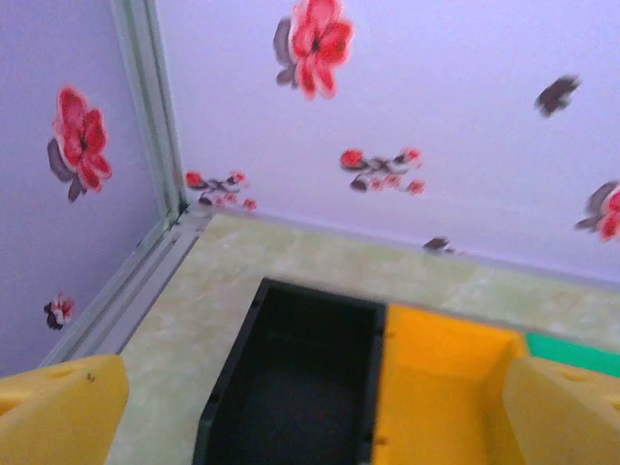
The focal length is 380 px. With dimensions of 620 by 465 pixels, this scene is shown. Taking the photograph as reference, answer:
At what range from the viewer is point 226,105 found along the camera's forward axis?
48.8cm

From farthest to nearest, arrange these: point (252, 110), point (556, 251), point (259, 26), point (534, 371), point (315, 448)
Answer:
point (556, 251)
point (252, 110)
point (259, 26)
point (315, 448)
point (534, 371)

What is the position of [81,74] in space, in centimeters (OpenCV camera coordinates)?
(-23.3, -16.2, 38.5)

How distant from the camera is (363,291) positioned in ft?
1.52

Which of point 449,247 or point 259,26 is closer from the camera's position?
point 259,26

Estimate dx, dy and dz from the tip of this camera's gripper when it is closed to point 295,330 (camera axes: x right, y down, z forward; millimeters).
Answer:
(-16, 72, 297)

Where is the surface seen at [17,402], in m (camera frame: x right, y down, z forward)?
(-0.051, 0.029, 0.065)

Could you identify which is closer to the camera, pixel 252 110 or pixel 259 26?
pixel 259 26

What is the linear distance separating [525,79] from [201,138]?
399 millimetres

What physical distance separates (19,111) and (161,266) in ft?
0.74

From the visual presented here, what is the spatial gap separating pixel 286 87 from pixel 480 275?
0.34 meters

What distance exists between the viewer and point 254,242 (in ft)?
1.69

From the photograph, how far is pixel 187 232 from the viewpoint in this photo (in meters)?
0.55

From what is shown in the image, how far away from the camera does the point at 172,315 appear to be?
0.42 metres

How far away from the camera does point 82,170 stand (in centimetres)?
41.5

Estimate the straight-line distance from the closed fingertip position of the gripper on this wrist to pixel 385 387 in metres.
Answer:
0.22

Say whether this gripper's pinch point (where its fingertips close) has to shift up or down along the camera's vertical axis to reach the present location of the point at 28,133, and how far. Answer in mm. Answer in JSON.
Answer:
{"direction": "up", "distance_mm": 120}

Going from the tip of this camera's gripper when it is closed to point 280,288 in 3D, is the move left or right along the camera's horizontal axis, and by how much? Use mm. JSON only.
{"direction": "left", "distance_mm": 29}

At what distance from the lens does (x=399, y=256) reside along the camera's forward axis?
51.5cm

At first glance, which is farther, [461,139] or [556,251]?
[556,251]

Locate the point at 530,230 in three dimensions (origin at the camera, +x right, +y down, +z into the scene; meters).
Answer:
(0.295, -0.003, 0.506)

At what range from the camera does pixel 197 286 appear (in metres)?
0.45

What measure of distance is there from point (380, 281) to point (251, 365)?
0.20 metres

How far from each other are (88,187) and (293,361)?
0.30m

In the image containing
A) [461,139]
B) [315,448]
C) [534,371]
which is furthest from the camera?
[461,139]

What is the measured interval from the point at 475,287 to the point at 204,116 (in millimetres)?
416

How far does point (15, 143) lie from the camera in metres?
0.33
